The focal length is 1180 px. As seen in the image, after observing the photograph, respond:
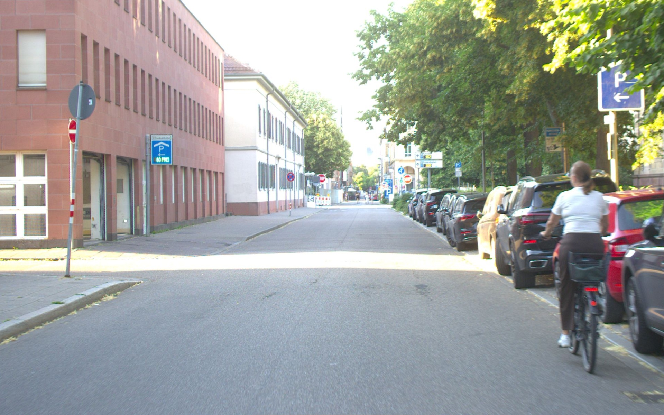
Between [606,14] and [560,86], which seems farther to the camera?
[560,86]

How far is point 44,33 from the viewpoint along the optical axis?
2993 centimetres

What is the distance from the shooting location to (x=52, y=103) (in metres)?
29.8

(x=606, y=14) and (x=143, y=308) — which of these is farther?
(x=606, y=14)

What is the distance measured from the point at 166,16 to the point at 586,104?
17657mm

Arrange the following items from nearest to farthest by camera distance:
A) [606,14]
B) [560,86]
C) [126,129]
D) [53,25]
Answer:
[606,14] → [53,25] → [560,86] → [126,129]

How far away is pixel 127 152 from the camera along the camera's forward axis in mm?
34908

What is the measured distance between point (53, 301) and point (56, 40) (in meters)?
15.3

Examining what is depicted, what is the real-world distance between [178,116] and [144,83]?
6684mm

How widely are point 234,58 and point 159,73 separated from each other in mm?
25048

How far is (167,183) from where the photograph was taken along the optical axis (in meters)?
42.1

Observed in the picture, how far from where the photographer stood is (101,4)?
31671mm

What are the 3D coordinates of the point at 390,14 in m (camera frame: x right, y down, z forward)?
(2.52, -7.73, 48.83)

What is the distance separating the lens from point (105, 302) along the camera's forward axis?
17017 mm

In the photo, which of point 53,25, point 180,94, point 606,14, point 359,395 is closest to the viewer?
point 359,395

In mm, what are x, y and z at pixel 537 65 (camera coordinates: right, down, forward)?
(5259, -3453, 29996)

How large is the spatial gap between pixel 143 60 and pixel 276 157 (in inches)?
1514

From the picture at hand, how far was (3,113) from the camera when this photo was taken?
2984 centimetres

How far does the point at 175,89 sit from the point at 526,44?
50.1 ft

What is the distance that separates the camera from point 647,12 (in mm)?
19006

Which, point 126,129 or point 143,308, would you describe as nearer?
point 143,308

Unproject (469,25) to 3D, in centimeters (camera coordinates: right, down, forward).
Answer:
(371, -472, 3154)

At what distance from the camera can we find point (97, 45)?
31.3 m
